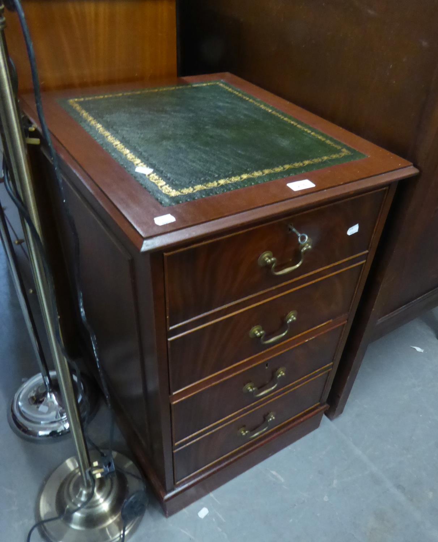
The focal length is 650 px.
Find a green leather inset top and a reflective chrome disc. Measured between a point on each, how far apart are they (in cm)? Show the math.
Green leather inset top: at (203, 139), depth: about 125.4 cm
Reflective chrome disc: at (46, 408), depth: about 169.8 cm
Difference across the image: about 74.4 cm
Depth difference = 169.8 - 125.4 = 44.4 cm
Straight-line distance = sqrt(difference across the image^2 + depth difference^2) = sqrt(74.4^2 + 44.4^2) = 86.6 cm
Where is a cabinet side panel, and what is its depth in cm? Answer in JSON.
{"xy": [111, 311], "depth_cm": 131.4}
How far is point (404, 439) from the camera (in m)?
1.729
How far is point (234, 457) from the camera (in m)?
1.537
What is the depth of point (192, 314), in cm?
114.0
